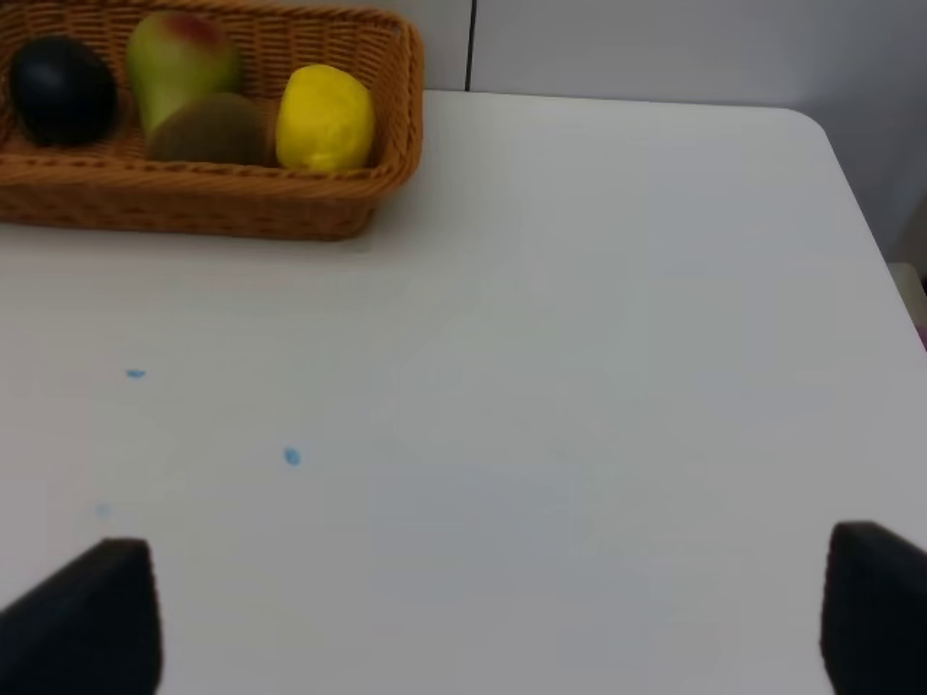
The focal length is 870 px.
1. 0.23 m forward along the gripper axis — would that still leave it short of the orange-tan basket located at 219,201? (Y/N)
Y
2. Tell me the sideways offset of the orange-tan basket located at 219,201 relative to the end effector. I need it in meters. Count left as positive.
0.141
